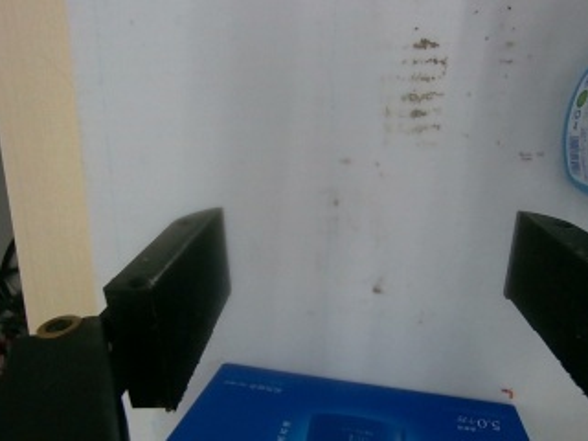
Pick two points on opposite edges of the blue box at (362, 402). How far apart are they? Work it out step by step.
Actual span ≈ 22.3 cm
Endpoints: (197, 402), (484, 402)
Span in pixels = 484 − 197 = 287 px
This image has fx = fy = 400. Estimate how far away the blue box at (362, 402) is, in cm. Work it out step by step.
Depth = focal length × actual span ÷ span in pixels = 400 × 22.3 ÷ 287 = 31.1 cm
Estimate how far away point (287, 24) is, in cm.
27.5
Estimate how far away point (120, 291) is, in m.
0.068
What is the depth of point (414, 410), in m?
0.301
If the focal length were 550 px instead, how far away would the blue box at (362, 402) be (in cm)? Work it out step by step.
Depth = focal length × actual span ÷ span in pixels = 550 × 22.3 ÷ 287 = 42.7 cm
